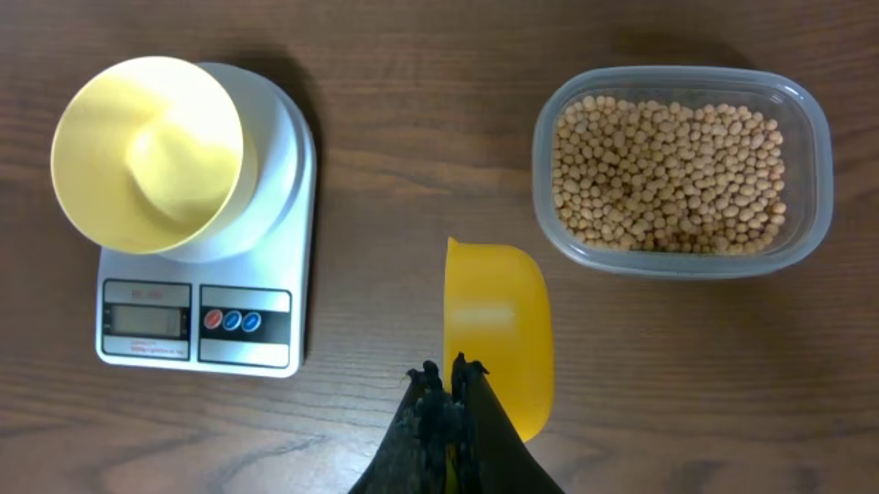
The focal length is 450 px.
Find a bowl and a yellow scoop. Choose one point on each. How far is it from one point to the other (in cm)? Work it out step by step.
Bowl: pixel (697, 87), depth ≈ 26.1 cm
Yellow scoop: pixel (499, 324), depth ≈ 10.6 cm
Gap in the image plane ≈ 17.9 cm
Depth gap = 26.1 - 10.6 = 15.5 cm
Total distance = sqrt(gap in the image plane^2 + depth gap^2) = sqrt(17.9^2 + 15.5^2) = 23.7 cm
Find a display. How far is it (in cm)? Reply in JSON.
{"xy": [154, 321], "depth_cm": 31.6}
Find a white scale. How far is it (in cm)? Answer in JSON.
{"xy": [199, 302], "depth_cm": 31.4}
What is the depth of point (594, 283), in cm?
31.7
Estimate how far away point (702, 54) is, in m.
0.329
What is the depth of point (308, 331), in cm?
32.6
